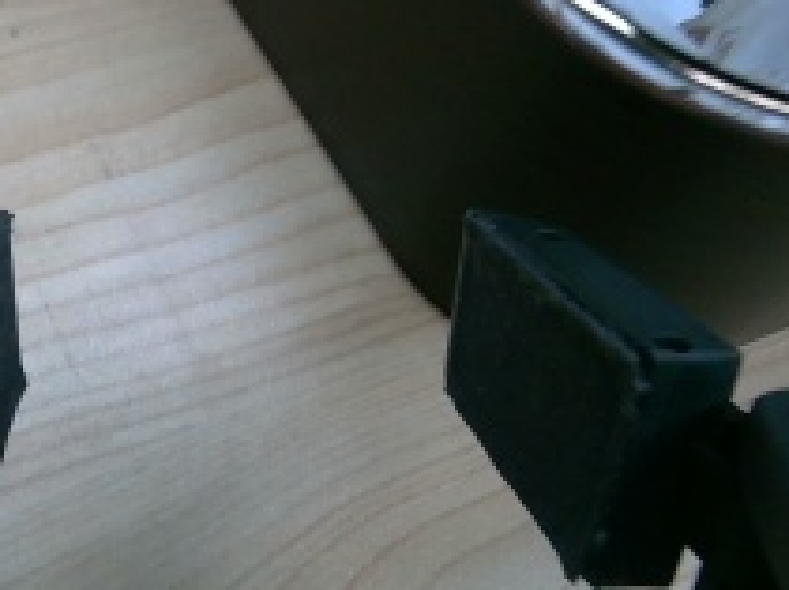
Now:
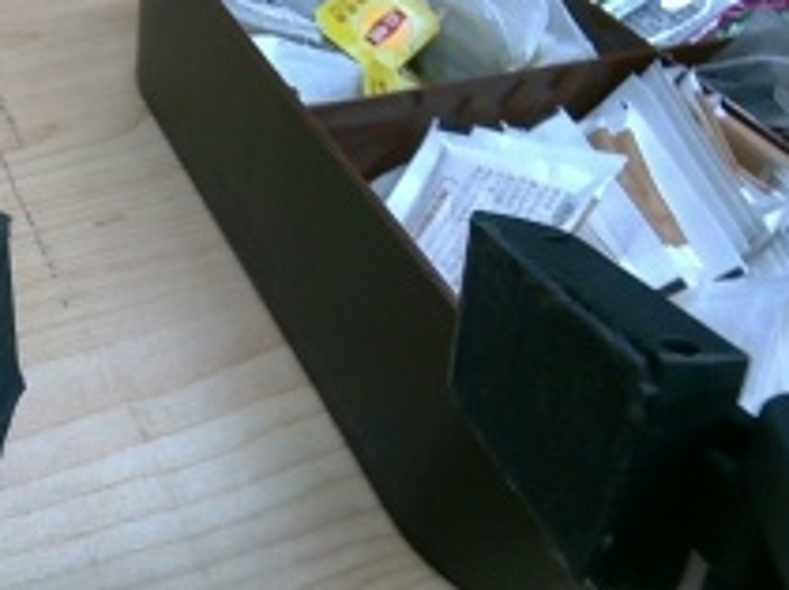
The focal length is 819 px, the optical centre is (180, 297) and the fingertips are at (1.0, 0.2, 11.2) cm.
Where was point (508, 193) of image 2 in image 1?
out of view
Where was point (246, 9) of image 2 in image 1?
out of view
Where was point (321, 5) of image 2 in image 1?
out of view
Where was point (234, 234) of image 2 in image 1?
out of view
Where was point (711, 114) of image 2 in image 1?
out of view
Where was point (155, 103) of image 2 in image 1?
out of view
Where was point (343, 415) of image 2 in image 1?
[340, 150]
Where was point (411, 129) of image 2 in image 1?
out of view
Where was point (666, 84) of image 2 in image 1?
out of view
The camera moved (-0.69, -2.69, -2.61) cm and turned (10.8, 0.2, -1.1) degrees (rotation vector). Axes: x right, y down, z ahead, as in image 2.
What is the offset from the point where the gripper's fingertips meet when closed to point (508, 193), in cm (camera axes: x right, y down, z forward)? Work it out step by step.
Same point in image 1: out of view, so can't triangulate
Estimated depth ≈ 19.3 cm
Right of the camera = (x - centre x) * depth / focal length = (508 - 180) * 19.3 / 819 = 7.7 cm
Down from the camera = (y - centre y) * depth / focal length = (193 - 297) * 19.3 / 819 = -2.5 cm
Offset = (right, down, depth) - fingertips = (7.7, -2.5, 19.3) - (1.0, 0.2, 11.2) = (6.7, -2.7, 8.1) cm
Would the fingertips close on that exact spot? no
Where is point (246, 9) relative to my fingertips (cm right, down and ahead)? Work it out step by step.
Same point in image 1: out of view, so can't triangulate
Estimated depth ≈ 23.4 cm
Right of the camera = (x - centre x) * depth / focal length = (246 - 180) * 23.4 / 819 = 1.9 cm
Down from the camera = (y - centre y) * depth / focal length = (9 - 297) * 23.4 / 819 = -8.2 cm
Offset = (right, down, depth) - fingertips = (1.9, -8.2, 23.4) - (1.0, 0.2, 11.2) = (0.9, -8.4, 12.2) cm
Would the fingertips close on that exact spot? no
